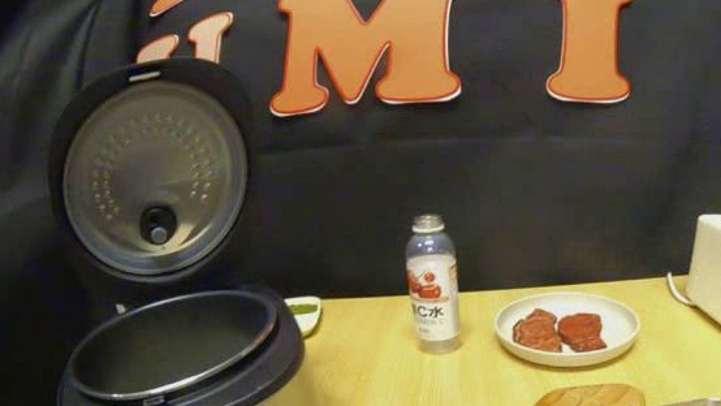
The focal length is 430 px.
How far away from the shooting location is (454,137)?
736 mm

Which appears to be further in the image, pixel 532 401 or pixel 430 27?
pixel 430 27

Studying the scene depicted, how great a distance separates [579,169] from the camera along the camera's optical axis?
2.249ft

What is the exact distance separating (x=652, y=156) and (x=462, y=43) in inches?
17.36

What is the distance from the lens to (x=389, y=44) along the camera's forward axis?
0.74 metres

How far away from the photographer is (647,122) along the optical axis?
63.5 cm

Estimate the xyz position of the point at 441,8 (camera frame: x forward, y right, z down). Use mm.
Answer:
(705, 109, -419)

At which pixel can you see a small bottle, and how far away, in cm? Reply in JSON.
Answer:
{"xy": [432, 281], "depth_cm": 51.2}

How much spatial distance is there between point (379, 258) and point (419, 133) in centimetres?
27.7

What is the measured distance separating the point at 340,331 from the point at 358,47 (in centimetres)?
57.0

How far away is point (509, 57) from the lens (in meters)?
0.69

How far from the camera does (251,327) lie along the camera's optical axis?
1.078 ft

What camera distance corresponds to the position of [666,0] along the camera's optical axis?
58.3 cm

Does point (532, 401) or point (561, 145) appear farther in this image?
point (561, 145)

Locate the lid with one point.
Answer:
(155, 177)

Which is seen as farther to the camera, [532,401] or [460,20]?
[460,20]

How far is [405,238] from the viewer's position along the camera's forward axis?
787 millimetres

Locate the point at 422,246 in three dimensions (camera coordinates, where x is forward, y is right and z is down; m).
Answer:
(0.522, 0.079, 0.063)

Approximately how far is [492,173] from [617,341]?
16.09 inches
